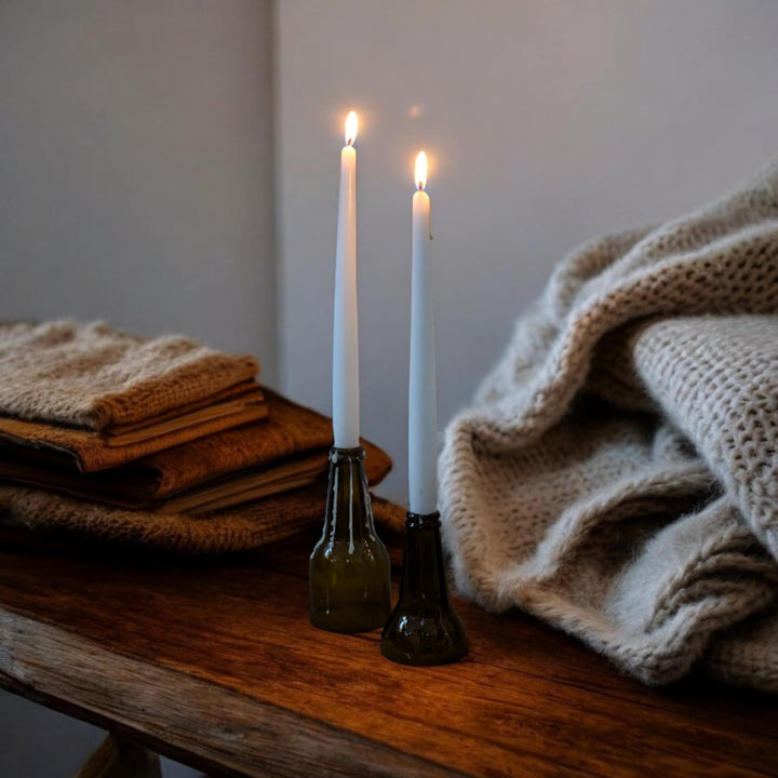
Question: Is the green glass bottle candle holder located at 349,553 bigger than the white taper candle located at 421,362, or the other way around?
Answer: the white taper candle

Question: Can the hand, opened 4.4 centimetres, get around the green glass bottle candle holder located at 349,553?
Answer: nope

Question: In the actual world, the white taper candle located at 421,362 is how far from the green glass bottle candle holder located at 349,553 (cm)?
Answer: 17.2 centimetres

Question: Along the viewing direction, how far away is the white taper candle located at 421,362 (cm)?
Answer: 91.4 centimetres

